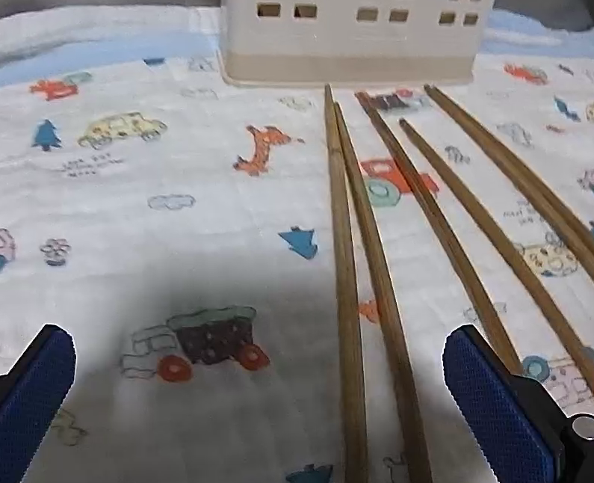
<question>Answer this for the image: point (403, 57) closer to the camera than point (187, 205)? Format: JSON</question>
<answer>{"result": false}</answer>
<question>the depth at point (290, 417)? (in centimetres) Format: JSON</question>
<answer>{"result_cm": 15.3}</answer>
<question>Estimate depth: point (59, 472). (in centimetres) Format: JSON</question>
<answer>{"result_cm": 12.6}</answer>
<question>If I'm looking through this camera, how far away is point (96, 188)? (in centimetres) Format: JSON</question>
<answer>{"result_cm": 21.1}</answer>
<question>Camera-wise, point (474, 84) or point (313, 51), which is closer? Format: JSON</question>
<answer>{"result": "point (313, 51)"}</answer>
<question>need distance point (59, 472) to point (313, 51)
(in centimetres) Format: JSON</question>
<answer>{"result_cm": 26.3}</answer>
